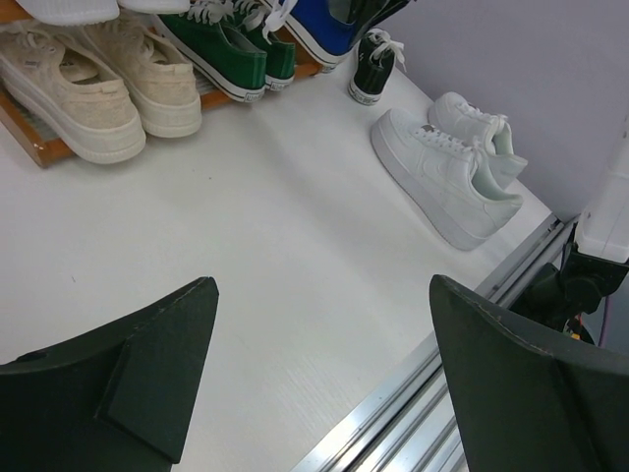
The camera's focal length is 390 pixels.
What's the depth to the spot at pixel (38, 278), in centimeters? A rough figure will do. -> 37 cm.
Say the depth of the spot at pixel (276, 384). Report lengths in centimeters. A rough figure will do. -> 39 cm.
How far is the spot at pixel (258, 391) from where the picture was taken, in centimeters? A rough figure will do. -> 38 cm.
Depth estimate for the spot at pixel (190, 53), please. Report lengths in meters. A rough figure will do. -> 0.58 m.
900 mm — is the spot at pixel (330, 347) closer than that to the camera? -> Yes.
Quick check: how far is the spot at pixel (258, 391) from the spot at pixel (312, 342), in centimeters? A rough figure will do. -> 8 cm.
